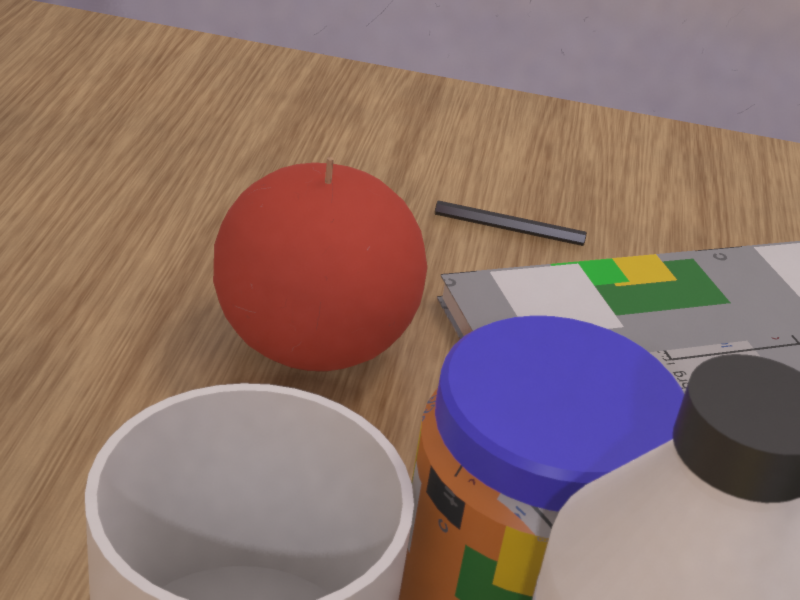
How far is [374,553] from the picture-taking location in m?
0.369

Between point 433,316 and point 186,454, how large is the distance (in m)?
0.188

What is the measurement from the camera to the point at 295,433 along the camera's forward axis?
370 millimetres

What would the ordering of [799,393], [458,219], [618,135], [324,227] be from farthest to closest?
1. [618,135]
2. [458,219]
3. [324,227]
4. [799,393]

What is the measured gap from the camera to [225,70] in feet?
2.297

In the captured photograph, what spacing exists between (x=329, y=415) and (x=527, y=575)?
7.4 centimetres

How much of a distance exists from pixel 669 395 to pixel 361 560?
0.353ft

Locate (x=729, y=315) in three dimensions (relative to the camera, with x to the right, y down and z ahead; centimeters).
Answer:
(14.3, 0.7, 53.7)

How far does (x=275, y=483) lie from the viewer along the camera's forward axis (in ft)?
1.258

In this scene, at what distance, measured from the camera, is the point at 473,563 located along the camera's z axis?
1.103ft

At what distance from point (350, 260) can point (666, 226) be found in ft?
0.747

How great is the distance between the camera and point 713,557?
24.6 centimetres

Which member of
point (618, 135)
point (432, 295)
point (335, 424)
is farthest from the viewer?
point (618, 135)

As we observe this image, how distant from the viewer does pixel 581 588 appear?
0.857 feet

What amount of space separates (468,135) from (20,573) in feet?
1.188

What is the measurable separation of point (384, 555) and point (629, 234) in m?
0.329

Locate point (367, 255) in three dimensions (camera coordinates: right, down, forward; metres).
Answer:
(-0.012, -0.016, 0.451)

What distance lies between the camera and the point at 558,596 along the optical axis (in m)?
0.266

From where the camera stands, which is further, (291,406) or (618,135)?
(618,135)

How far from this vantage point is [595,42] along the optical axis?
32.22 inches

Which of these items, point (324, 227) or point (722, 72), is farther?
point (722, 72)

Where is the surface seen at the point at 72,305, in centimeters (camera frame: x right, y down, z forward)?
(-13.6, 0.2, 51.2)
